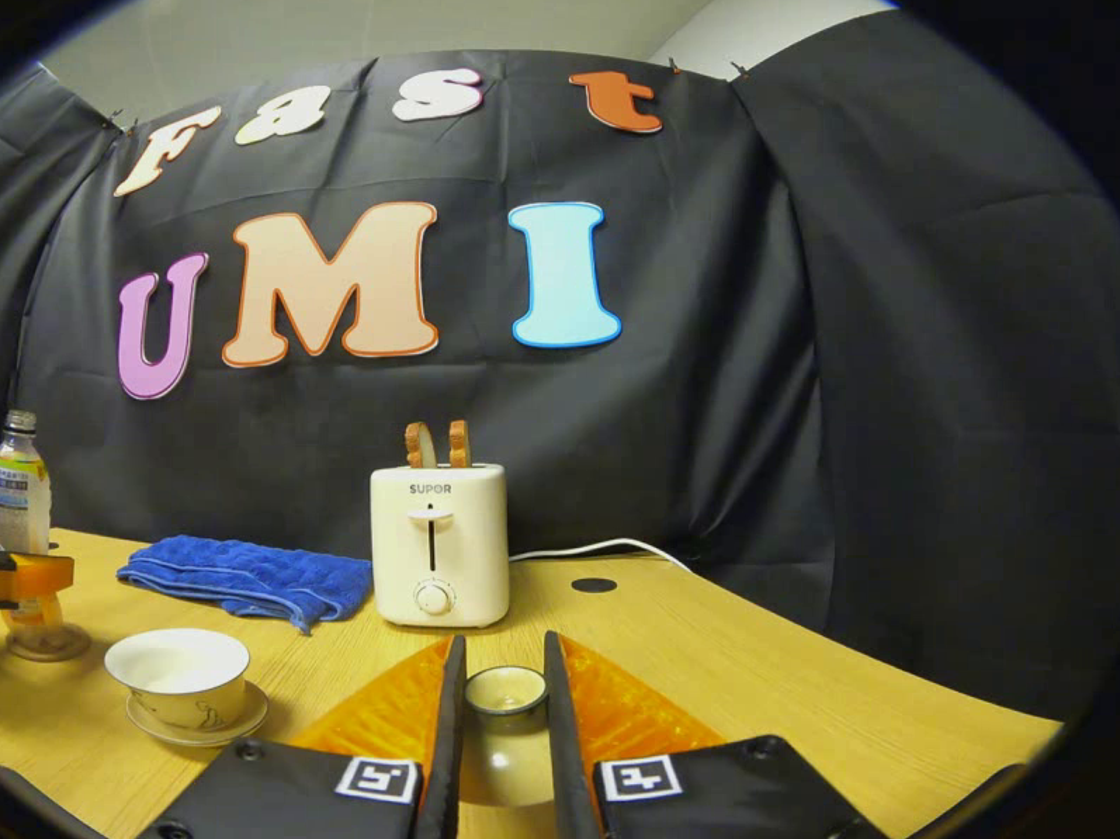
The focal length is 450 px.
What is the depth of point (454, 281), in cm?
70.0
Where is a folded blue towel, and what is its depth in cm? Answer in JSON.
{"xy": [245, 579], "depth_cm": 42.4}
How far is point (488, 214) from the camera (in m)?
0.709
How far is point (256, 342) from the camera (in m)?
0.663
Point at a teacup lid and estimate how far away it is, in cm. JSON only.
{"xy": [506, 693], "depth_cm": 11.7}
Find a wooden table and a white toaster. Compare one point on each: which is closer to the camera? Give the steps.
Wooden table: at (734, 672), depth ≈ 26.0 cm
White toaster: at (440, 545), depth ≈ 39.2 cm
Comparison: 26.0 < 39.2
Closer: wooden table
